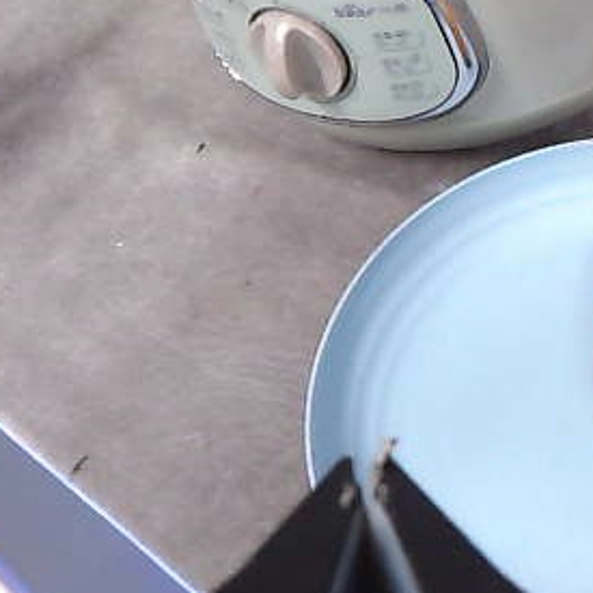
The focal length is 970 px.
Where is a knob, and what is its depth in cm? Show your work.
Pixel: (302, 59)
Edge pixels: (256, 15), (337, 95)
Span in pixels = sqrt((337 - 256)^2 + (95 - 15)^2) = 114 px
Real span: about 4.0 cm
Distance from the camera = focal length * real span / span in pixels = 970 * 4.0 / 114 = 34.0 cm
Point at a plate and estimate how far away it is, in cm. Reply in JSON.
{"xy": [462, 352], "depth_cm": 35.9}
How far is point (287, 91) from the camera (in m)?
0.362
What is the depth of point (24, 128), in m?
0.515
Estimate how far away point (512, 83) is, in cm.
35.1
